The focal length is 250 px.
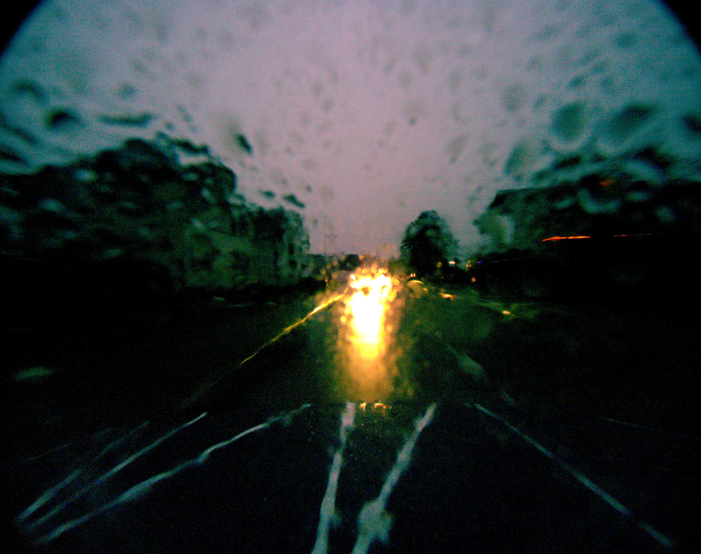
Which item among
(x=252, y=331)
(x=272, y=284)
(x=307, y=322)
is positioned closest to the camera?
(x=252, y=331)

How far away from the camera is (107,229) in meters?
12.7

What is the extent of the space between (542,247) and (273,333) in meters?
24.7

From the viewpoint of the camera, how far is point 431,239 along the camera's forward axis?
54.9 metres

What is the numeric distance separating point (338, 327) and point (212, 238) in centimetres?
1150

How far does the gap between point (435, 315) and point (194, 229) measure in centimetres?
1351

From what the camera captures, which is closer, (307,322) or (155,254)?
(307,322)

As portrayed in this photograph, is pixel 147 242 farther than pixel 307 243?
No

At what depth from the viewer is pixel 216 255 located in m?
16.3

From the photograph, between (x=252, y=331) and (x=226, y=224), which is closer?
(x=252, y=331)

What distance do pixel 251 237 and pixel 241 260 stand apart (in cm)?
231

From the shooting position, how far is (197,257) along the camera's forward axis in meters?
14.0

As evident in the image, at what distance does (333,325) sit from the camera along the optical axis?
8.89 m

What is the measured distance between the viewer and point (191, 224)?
1350cm

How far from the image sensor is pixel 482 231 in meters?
33.5

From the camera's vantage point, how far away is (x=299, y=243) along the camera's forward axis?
33853mm

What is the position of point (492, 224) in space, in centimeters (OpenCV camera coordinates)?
(1839, -714, 3213)

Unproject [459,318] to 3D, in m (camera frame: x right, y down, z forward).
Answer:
(4.15, 1.49, 9.54)

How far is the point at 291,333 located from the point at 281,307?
7.39 meters

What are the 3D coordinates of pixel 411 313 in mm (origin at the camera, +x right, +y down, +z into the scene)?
(2593, 1462, 10763)

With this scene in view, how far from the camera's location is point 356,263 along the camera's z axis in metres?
74.0

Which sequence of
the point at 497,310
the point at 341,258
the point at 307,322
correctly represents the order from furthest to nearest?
the point at 341,258
the point at 497,310
the point at 307,322

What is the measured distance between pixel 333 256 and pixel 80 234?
66419 millimetres
